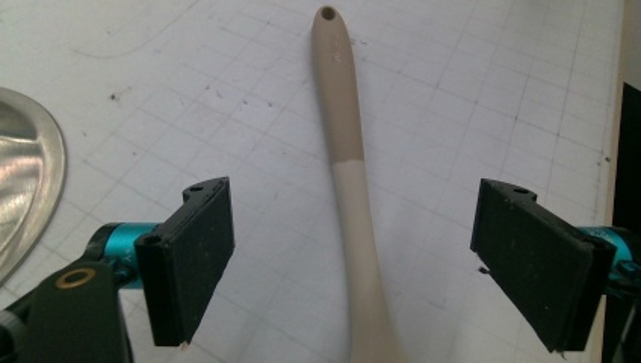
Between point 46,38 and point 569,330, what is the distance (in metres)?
0.288

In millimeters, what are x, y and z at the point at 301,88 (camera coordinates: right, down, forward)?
(-11, -54, 191)

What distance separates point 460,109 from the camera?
187 millimetres

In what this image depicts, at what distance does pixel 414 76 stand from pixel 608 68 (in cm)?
12.8

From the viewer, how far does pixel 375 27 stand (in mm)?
219

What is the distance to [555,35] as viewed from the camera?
0.223m

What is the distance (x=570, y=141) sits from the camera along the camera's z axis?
0.179 meters

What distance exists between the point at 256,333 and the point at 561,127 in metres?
0.193

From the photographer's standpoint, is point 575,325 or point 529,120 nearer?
point 575,325

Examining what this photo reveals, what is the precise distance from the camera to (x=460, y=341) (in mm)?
129

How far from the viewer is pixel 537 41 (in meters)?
0.219

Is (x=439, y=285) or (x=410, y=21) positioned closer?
(x=439, y=285)

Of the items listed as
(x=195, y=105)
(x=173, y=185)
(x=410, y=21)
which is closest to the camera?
(x=173, y=185)

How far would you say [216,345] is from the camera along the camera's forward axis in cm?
12.5

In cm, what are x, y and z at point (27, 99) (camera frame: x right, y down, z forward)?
(-16.1, -4.5, 17.9)

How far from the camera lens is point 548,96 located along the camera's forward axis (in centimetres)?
19.5

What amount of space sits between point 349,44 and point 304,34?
3.4cm

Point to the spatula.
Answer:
(351, 188)
